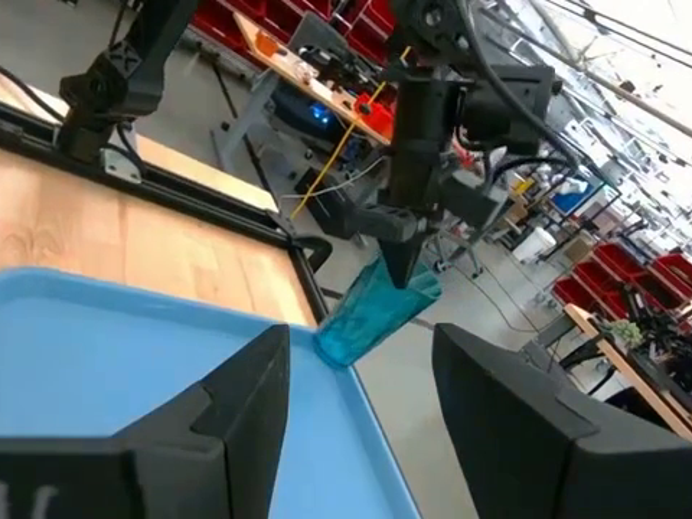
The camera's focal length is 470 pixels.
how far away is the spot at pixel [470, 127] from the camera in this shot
The distance between the lens and the spot at pixel [470, 127] is 416 millimeters.
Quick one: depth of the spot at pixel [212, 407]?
The spot at pixel [212, 407] has a depth from the camera of 64 millimeters.
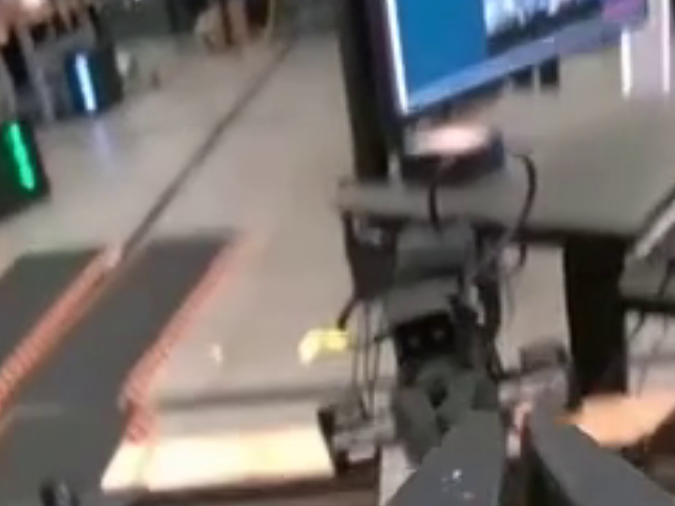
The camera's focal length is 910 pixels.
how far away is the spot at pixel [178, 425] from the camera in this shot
The distance between the lens and the spot at pixel [178, 425] is 2683 millimeters.
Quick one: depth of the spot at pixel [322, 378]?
The spot at pixel [322, 378] has a depth from the camera of 2801 millimeters.
